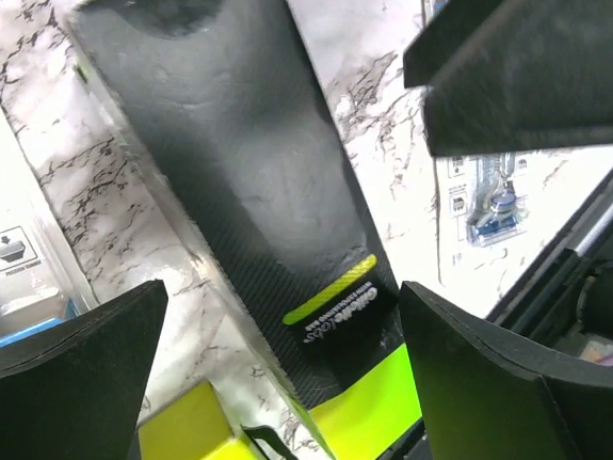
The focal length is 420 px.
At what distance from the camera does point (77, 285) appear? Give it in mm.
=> Roughly 196 mm
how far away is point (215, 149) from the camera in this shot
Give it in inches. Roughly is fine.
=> Roughly 4 in
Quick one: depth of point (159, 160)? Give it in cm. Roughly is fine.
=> Roughly 10 cm
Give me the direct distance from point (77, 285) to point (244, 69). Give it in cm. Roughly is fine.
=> Roughly 15 cm
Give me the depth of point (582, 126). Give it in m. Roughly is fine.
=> Roughly 0.07 m
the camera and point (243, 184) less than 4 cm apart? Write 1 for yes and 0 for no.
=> 0
